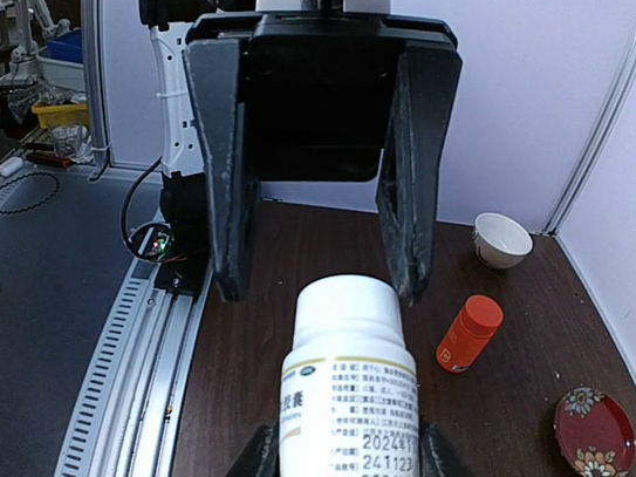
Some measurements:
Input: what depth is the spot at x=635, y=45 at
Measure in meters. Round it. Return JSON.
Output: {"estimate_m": 0.55}
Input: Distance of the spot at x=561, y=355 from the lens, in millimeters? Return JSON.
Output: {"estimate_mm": 538}
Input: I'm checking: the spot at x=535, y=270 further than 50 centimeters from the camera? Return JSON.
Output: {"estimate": true}
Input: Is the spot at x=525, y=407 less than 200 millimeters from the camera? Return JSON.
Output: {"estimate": false}
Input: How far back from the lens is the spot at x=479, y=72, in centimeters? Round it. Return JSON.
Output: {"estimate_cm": 63}
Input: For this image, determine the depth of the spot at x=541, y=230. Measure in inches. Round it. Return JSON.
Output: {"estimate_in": 34}
